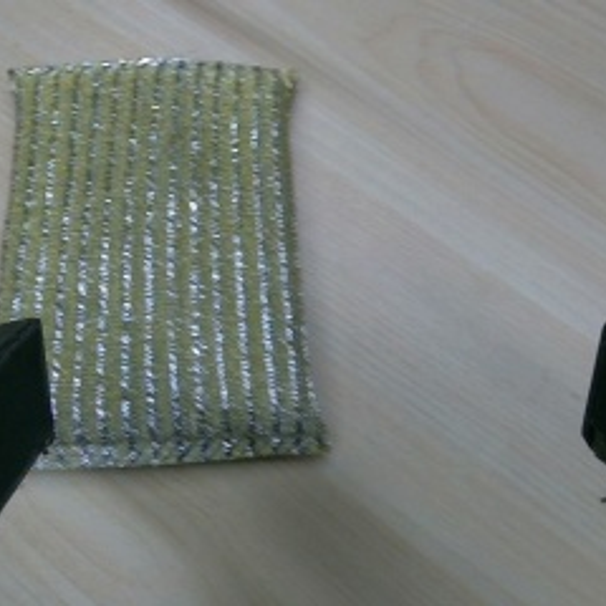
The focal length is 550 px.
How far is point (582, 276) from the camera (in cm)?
17.4
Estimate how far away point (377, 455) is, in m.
0.155
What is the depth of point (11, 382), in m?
0.078
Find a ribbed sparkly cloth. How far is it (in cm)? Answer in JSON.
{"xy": [150, 258], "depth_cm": 16.2}
